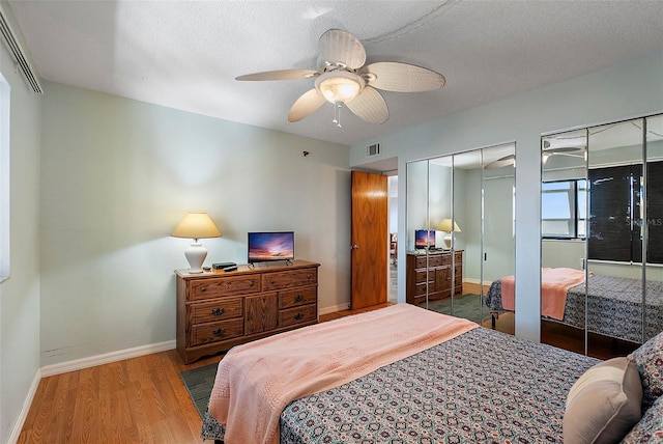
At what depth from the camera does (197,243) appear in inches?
132

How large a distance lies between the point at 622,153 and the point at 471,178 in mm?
1239

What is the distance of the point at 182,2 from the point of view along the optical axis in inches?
66.8

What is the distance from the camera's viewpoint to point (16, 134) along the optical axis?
76.1 inches

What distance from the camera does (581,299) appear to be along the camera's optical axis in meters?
2.61

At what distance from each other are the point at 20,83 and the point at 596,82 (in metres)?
4.25

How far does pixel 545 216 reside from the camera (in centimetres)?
276

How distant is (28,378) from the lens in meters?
2.25

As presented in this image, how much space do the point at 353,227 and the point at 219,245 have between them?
6.61 feet

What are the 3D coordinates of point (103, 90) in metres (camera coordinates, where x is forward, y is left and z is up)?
(2.84, 2.14, 1.23)

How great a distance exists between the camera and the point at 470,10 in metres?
1.75

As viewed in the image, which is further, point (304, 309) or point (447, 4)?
point (304, 309)

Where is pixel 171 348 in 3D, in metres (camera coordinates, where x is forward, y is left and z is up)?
(3.25, 1.72, -1.35)

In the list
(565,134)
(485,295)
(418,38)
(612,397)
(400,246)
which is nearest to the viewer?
(612,397)

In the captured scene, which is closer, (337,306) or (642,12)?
(642,12)

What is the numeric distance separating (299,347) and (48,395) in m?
2.19

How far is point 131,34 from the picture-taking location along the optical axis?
6.50ft

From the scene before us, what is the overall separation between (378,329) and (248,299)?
1675 mm

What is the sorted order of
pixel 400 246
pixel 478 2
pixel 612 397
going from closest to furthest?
pixel 612 397
pixel 478 2
pixel 400 246

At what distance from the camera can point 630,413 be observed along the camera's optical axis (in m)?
0.86

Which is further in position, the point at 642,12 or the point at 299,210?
the point at 299,210

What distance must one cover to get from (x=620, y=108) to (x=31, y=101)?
4.53 m

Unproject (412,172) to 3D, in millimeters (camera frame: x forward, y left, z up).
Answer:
(3990, -1072, 649)
